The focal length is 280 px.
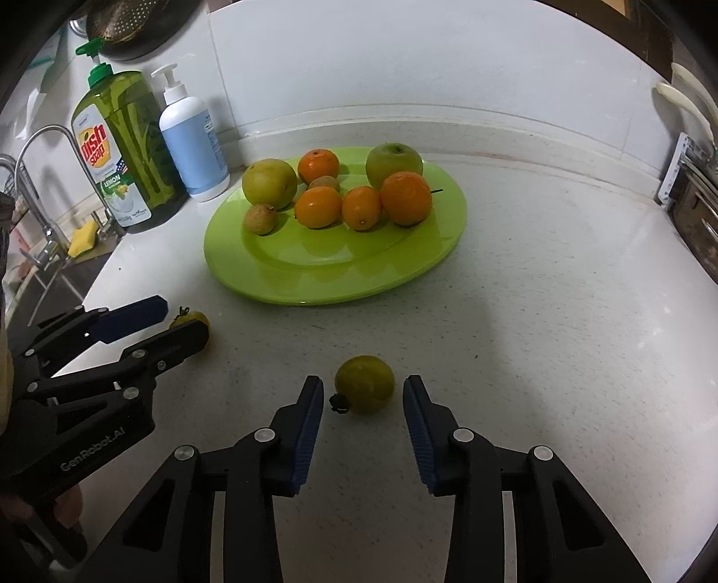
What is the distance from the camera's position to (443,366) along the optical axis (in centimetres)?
14.4

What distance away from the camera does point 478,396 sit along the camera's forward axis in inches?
5.20

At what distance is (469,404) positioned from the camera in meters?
0.130

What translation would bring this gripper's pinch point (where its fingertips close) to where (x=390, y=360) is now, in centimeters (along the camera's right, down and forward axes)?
(1.4, -0.8, 2.0)

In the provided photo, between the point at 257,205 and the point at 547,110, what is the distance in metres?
0.375

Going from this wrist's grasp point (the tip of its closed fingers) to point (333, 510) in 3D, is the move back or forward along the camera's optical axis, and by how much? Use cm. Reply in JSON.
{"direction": "back", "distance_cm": 2.5}

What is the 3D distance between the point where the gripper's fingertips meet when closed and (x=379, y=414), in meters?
0.018

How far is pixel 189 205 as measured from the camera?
0.289m

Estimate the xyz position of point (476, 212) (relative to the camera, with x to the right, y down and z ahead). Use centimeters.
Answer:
(10.2, -8.6, 22.3)

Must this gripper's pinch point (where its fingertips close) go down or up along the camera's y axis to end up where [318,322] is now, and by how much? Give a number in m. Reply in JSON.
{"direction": "up", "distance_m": 0.028}

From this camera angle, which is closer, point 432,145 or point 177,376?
point 177,376

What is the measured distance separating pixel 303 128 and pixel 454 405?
13.22 inches

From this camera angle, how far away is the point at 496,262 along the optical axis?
0.186 meters

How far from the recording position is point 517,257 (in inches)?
7.41

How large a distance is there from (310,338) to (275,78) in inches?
12.33

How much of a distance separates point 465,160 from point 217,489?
0.369 meters

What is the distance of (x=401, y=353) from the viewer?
151 mm

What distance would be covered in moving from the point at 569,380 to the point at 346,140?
0.337m

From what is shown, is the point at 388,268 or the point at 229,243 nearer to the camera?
the point at 388,268

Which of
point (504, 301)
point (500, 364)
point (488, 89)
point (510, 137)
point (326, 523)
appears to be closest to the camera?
point (326, 523)

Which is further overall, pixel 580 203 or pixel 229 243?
pixel 580 203

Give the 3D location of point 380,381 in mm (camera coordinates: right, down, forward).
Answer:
(8, 32, 119)

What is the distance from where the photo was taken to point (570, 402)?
12.0cm

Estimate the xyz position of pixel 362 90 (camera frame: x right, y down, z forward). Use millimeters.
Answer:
(0, -259, 254)

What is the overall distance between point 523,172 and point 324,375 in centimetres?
32.7

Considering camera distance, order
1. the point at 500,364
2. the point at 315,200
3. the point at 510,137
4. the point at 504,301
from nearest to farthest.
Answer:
the point at 500,364
the point at 504,301
the point at 315,200
the point at 510,137

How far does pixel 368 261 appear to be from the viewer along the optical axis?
0.180 metres
